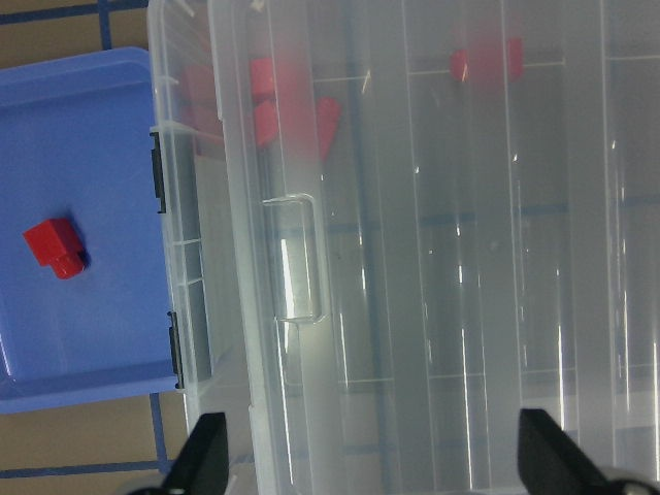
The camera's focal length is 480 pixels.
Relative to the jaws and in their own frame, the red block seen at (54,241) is 283mm left, 31mm up and 303mm forward.
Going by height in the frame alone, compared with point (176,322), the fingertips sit lower.
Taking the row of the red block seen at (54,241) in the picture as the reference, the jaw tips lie below it.
